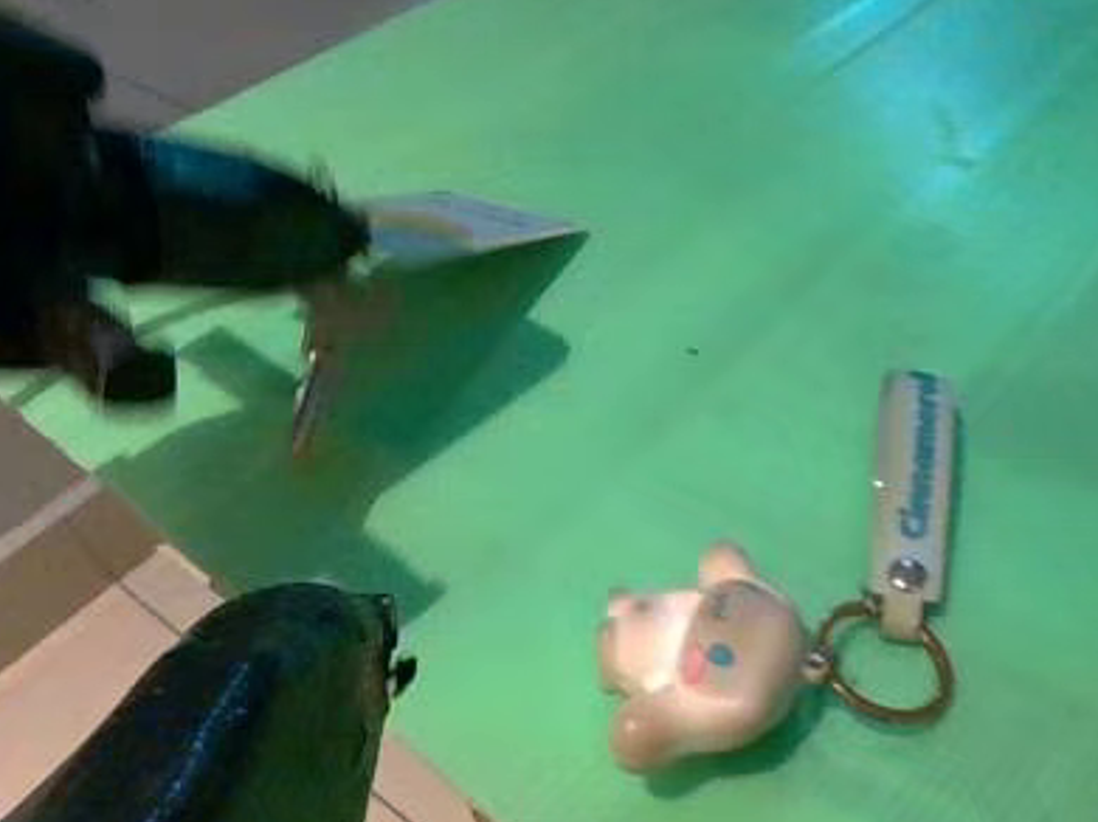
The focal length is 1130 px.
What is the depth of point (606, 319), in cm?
29.6
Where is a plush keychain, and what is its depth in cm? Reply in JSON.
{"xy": [713, 660], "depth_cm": 20.4}
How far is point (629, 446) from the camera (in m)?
0.266
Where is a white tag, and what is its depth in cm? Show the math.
Pixel: (913, 471)
Endpoints: (875, 504), (951, 509)
Apparent size = √((951 - 875)² + (509 - 504)²) = 76 px
True size ≈ 1.6 cm
Depth = focal length · true size / apparent size = 1130 · 1.6 / 76 = 23.8 cm
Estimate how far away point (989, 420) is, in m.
0.262
